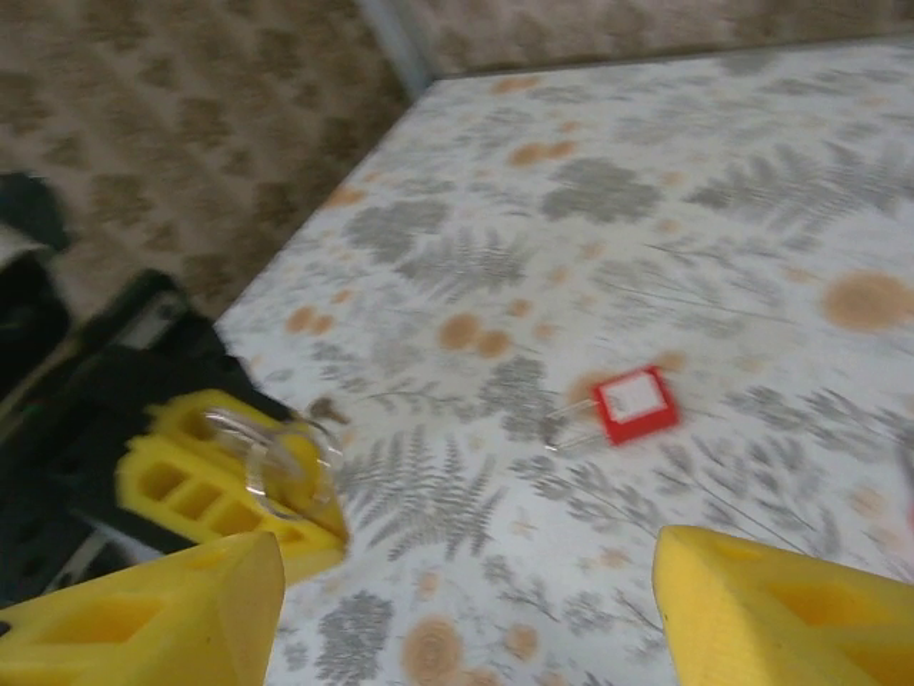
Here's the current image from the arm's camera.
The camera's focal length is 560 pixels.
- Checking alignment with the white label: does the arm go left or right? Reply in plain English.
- Hmm, right.
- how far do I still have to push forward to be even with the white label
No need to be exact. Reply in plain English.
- Around 0.23 m forward.
